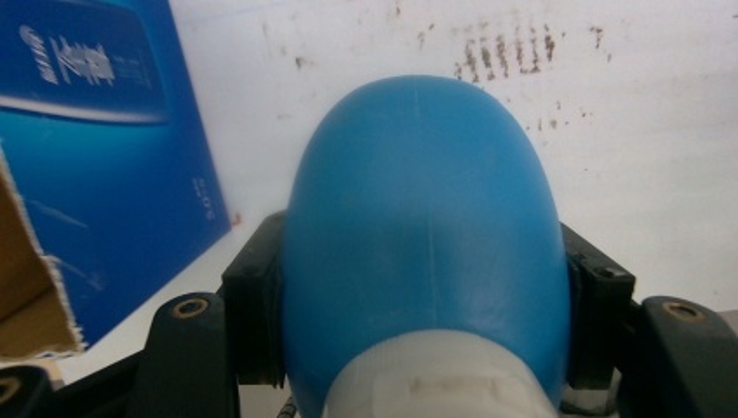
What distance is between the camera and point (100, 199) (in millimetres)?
179

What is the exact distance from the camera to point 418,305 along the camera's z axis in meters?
0.066

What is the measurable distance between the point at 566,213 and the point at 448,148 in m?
0.269

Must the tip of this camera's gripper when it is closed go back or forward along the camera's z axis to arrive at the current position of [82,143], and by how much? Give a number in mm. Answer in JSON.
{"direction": "forward", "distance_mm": 60}

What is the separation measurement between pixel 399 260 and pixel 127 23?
0.783 ft

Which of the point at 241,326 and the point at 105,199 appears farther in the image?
the point at 105,199

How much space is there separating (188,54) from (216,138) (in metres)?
0.063

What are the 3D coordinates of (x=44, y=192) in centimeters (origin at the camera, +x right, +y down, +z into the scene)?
(-13.1, -0.7, 15.1)

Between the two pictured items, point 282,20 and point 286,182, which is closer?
point 282,20

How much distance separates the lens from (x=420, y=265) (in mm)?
69

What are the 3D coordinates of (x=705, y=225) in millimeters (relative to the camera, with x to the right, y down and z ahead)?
(275, 13, 306)

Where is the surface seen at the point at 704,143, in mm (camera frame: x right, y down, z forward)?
(256, -50, 286)

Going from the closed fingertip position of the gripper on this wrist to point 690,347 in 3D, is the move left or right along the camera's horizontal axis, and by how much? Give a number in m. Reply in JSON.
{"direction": "right", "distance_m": 0.040}

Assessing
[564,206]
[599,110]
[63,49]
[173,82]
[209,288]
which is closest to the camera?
[63,49]

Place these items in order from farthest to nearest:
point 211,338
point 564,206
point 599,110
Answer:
1. point 564,206
2. point 599,110
3. point 211,338

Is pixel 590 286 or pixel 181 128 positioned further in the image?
pixel 181 128

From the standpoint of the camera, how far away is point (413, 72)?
27.7 centimetres

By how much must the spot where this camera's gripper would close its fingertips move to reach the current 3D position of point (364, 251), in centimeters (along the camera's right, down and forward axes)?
(-1.0, 0.1, -4.2)

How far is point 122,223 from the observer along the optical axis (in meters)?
0.193

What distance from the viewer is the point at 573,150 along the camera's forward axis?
0.291m

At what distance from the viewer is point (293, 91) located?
0.283 metres

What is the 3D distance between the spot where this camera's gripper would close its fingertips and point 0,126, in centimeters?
15.1

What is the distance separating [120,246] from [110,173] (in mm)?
37

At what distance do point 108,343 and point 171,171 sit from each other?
8.71 inches

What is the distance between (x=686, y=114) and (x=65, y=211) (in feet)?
1.289

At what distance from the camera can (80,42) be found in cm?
18.1

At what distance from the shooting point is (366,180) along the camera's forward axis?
0.249 ft
